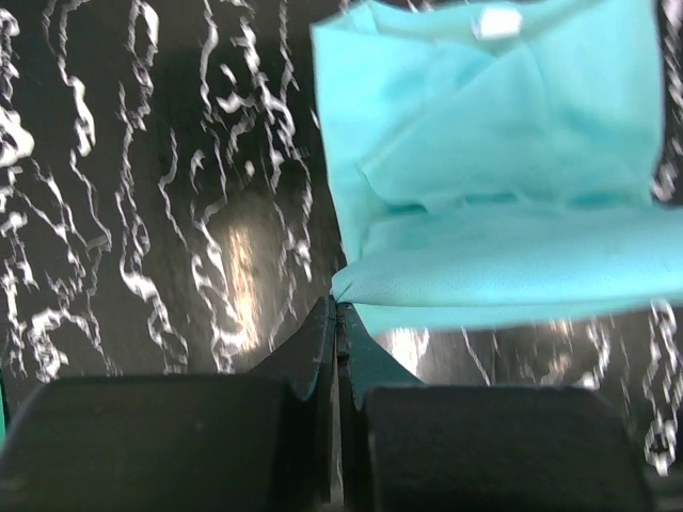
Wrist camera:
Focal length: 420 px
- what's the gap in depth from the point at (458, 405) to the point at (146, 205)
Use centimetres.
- 27.4 cm.
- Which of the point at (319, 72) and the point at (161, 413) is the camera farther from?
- The point at (319, 72).
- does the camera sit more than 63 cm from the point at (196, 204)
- No.
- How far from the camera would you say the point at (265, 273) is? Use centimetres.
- 31.4 cm.
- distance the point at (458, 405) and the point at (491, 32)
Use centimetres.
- 30.3 cm.
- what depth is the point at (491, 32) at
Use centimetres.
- 27.3 cm.
